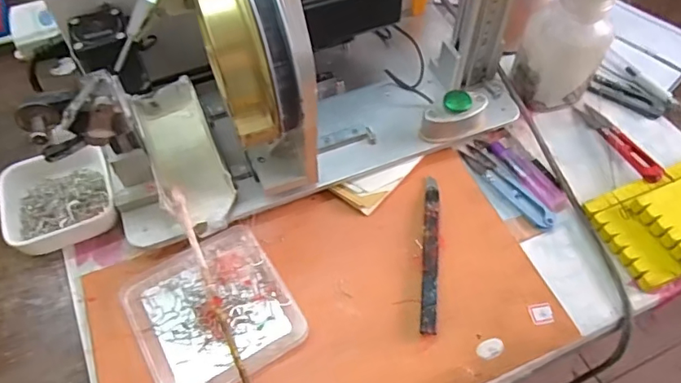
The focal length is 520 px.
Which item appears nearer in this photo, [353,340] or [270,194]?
[353,340]

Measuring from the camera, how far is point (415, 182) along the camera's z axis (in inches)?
17.40

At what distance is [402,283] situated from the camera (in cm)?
39.5

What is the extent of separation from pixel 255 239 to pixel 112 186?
0.121 metres

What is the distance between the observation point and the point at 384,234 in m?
0.417

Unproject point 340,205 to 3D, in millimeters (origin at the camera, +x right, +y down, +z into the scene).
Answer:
(0, 12, 433)

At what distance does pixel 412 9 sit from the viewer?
0.534 metres

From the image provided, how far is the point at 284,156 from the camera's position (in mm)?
415

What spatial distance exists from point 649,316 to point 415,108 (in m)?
0.884

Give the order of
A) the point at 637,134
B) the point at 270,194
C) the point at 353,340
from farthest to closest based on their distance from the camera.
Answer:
the point at 637,134, the point at 270,194, the point at 353,340

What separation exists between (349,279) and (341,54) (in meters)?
0.231

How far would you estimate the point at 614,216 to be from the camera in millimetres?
412

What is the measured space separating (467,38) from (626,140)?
167 millimetres

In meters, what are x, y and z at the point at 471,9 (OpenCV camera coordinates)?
(0.104, -0.145, 0.415)

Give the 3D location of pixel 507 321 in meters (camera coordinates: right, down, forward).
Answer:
(0.120, 0.094, 0.376)

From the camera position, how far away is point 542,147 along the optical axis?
0.455m

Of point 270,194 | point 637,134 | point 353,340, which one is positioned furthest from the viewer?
point 637,134

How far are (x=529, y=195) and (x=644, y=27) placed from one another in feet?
0.878

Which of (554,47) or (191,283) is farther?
(554,47)

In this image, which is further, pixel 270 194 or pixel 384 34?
pixel 384 34

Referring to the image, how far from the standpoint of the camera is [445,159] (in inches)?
18.11

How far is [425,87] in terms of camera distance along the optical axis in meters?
0.482

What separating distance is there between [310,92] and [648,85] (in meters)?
0.364
